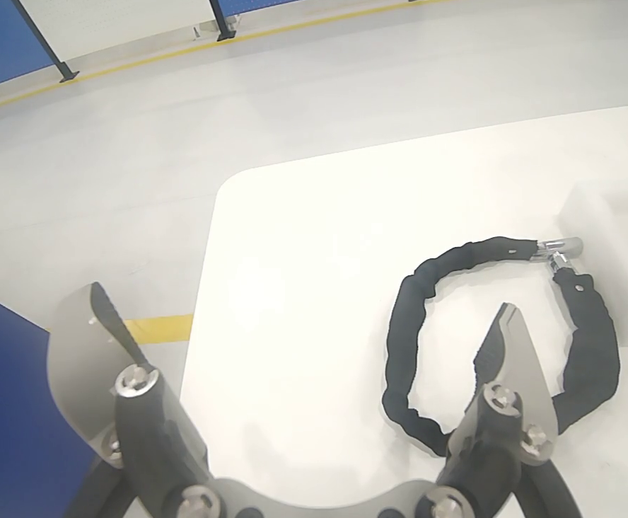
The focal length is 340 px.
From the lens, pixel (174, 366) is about 109 cm away.
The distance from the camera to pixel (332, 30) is 238 cm.
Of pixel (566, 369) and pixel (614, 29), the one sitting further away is pixel (614, 29).
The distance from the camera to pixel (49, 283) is 144 cm.
